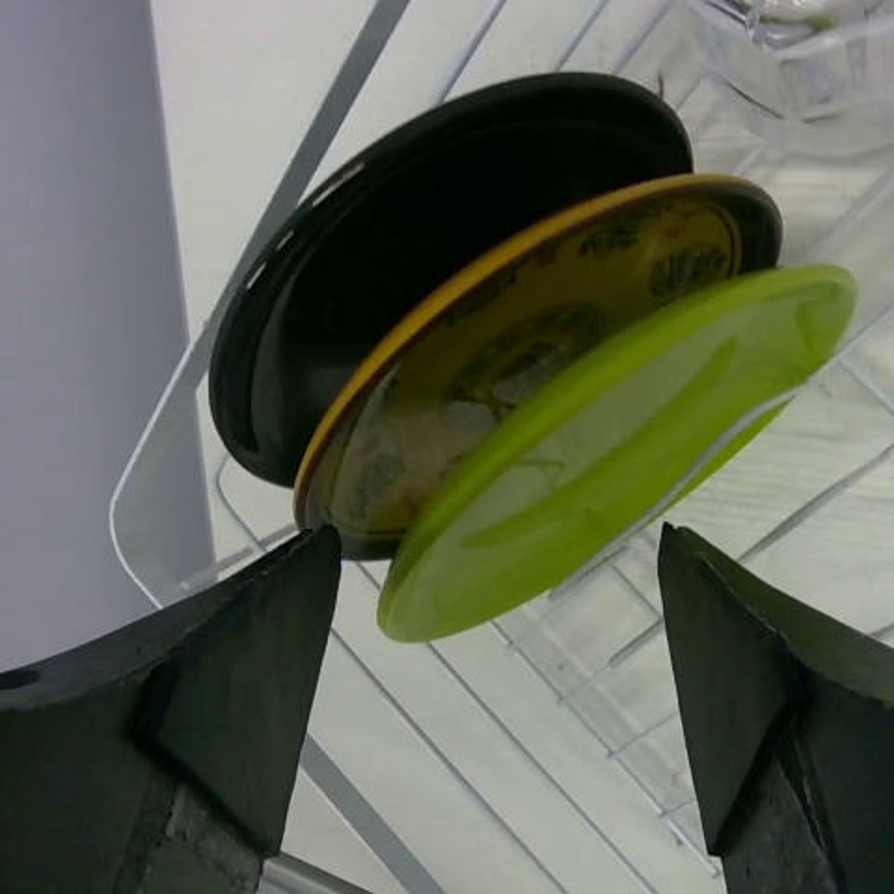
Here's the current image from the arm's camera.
gripper approach distance the lime-green plate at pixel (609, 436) = 0.03 meters
the lime-green plate left or right of hand = right
